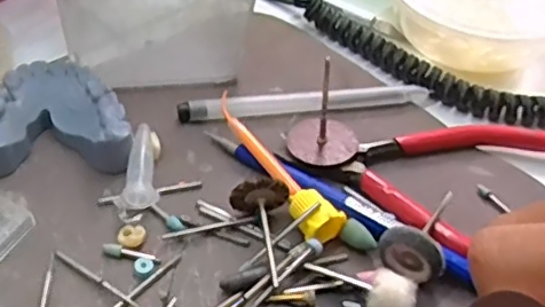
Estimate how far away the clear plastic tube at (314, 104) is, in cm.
33.3
